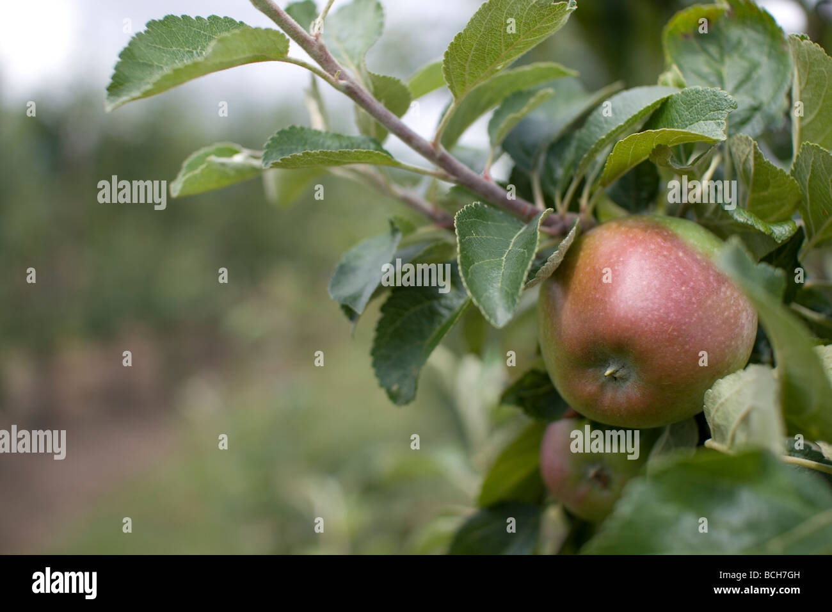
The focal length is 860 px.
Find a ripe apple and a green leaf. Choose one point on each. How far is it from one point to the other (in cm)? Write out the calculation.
Ripe apple: pixel (641, 321), depth ~ 28.9 cm
Green leaf: pixel (187, 53), depth ~ 29.5 cm
Gap in the image plane ~ 18.0 cm
Depth gap = 29.5 - 28.9 = 0.6 cm
Total distance = sqrt(gap in the image plane**2 + depth gap**2) = sqrt(18.0**2 + 0.6**2) = 18.0 cm
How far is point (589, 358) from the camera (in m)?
0.300
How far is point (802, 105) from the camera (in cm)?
33.2
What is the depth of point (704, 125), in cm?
29.0
